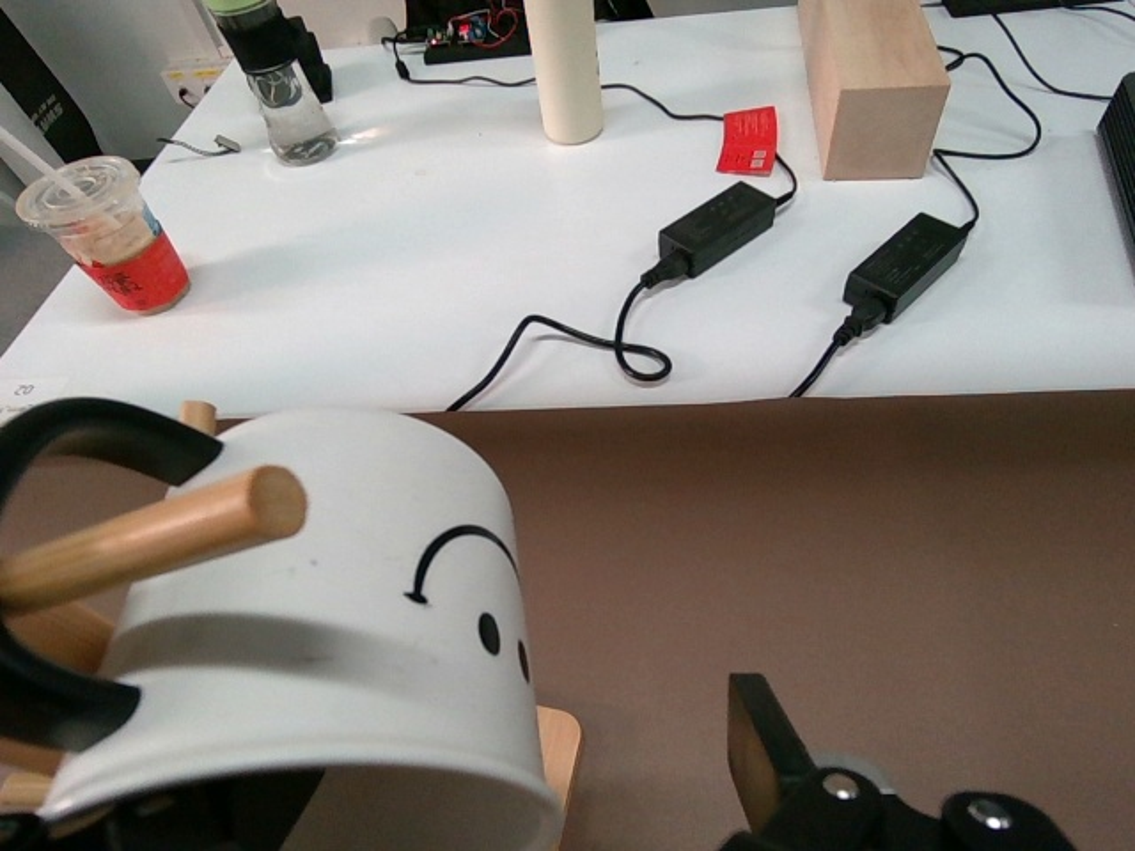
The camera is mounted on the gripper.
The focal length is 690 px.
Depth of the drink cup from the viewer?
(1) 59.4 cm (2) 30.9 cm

(1)

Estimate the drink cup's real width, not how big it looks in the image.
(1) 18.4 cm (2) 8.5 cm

(2)

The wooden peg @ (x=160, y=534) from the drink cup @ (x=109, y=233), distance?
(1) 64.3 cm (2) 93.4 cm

(1)

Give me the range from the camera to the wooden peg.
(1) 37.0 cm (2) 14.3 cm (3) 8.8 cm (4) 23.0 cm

(3)

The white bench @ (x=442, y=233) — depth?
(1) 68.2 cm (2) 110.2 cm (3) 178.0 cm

(1)

